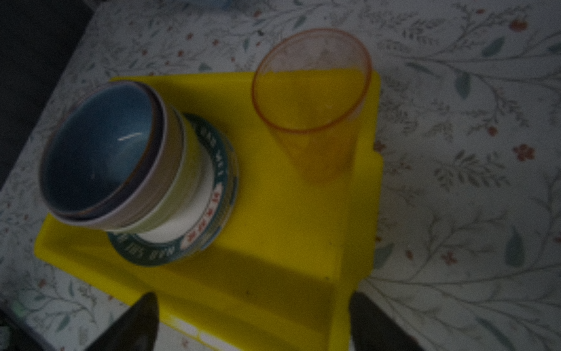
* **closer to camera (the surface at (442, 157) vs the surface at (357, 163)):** The surface at (357, 163).
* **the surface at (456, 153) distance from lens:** 26.3 centimetres.
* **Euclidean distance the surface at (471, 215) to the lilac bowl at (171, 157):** 29.9 centimetres.
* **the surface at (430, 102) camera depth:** 28.6 centimetres.
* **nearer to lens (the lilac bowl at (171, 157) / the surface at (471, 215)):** The lilac bowl at (171, 157).
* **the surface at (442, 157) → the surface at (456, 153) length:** 1.3 centimetres.
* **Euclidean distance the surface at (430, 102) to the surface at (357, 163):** 17.2 centimetres.
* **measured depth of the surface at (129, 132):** 26.6 centimetres.
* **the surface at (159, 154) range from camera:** 18.8 centimetres.
